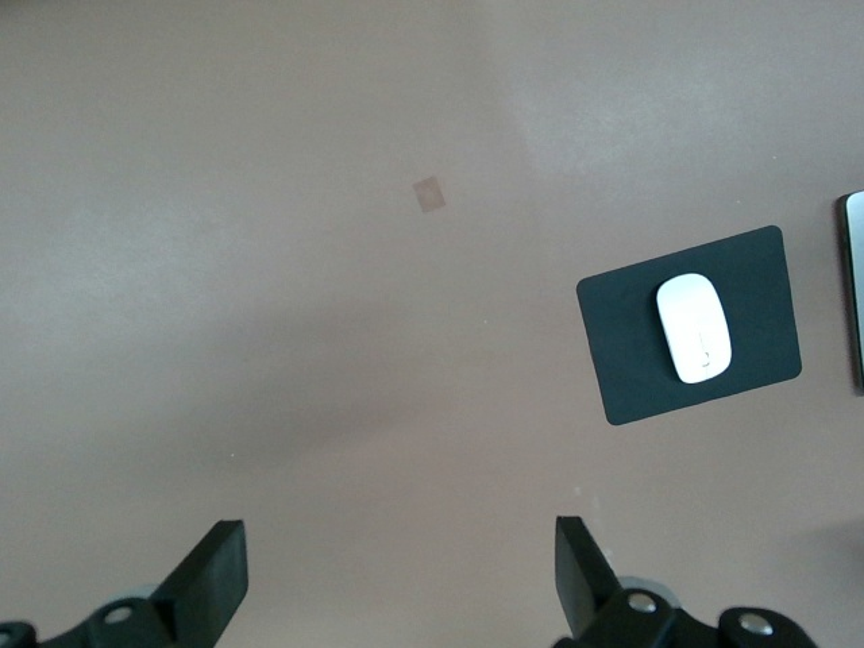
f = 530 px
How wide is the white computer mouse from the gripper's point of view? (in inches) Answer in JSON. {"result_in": 2.4}
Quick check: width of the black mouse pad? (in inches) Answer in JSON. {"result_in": 8.1}
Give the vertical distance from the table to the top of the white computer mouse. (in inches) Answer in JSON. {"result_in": 0.6}
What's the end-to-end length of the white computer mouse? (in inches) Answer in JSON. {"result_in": 4.3}
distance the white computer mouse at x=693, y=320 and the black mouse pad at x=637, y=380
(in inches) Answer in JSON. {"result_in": 3.2}
